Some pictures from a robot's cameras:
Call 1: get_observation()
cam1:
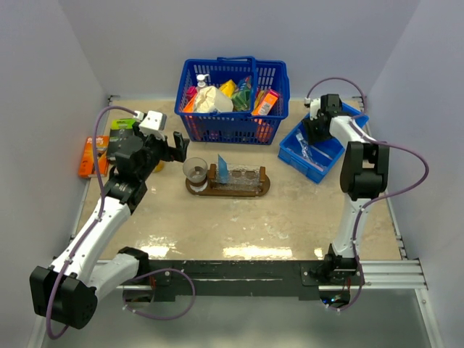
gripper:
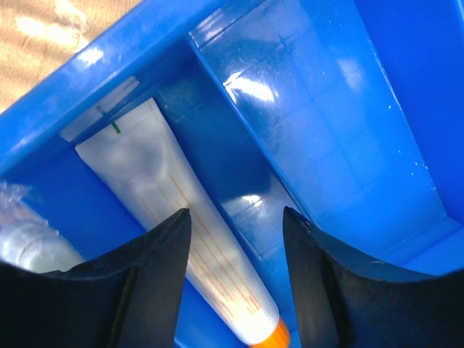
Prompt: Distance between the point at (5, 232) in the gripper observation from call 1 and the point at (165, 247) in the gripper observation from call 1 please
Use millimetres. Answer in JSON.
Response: {"value_mm": 50}

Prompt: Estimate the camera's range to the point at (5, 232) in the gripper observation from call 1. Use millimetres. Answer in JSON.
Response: {"value_mm": 88}

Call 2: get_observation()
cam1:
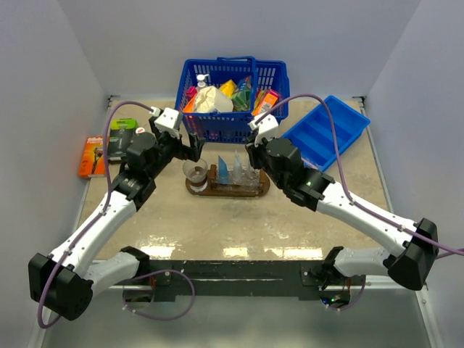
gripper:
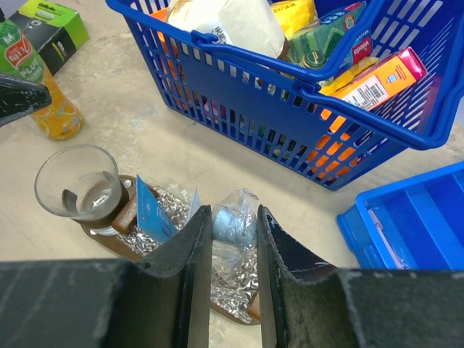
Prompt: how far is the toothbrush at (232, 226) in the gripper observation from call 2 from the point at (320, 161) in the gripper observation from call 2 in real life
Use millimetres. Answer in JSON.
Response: {"value_mm": 292}

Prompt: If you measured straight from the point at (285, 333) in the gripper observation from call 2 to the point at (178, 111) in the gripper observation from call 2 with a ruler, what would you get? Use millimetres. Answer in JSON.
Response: {"value_mm": 460}

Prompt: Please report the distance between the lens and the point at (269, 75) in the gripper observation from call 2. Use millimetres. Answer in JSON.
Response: {"value_mm": 285}

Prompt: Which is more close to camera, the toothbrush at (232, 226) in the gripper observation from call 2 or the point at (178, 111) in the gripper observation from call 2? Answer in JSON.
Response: {"value": "toothbrush at (232, 226) in the gripper observation from call 2"}

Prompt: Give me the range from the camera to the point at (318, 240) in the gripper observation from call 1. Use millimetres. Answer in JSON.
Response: {"value_mm": 95}

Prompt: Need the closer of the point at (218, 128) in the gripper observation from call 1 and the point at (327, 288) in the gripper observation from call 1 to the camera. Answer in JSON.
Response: {"value": "point at (327, 288) in the gripper observation from call 1"}

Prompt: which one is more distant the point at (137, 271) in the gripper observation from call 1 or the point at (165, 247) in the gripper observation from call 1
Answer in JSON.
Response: {"value": "point at (165, 247) in the gripper observation from call 1"}

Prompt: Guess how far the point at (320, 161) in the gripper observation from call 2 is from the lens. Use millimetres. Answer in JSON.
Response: {"value_mm": 392}

